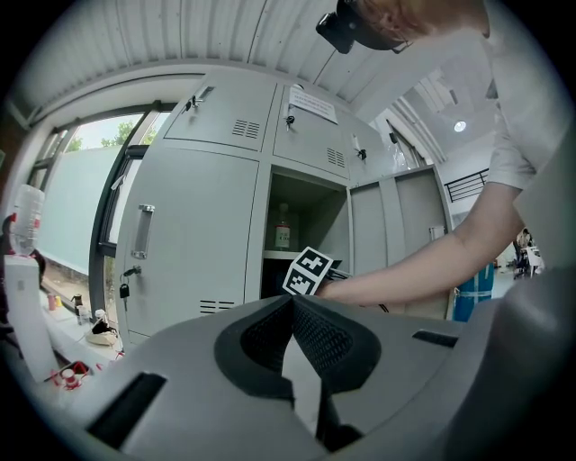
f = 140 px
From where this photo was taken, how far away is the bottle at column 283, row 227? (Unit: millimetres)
509
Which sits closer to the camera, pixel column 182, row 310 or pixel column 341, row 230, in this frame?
pixel column 182, row 310
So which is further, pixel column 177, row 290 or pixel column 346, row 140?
pixel column 346, row 140
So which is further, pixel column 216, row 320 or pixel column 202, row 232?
pixel column 202, row 232
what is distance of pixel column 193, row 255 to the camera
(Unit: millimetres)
225
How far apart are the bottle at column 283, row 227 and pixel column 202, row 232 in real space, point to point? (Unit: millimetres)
309
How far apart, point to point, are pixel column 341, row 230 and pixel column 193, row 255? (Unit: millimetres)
406
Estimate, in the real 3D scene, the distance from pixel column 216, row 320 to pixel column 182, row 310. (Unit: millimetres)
230
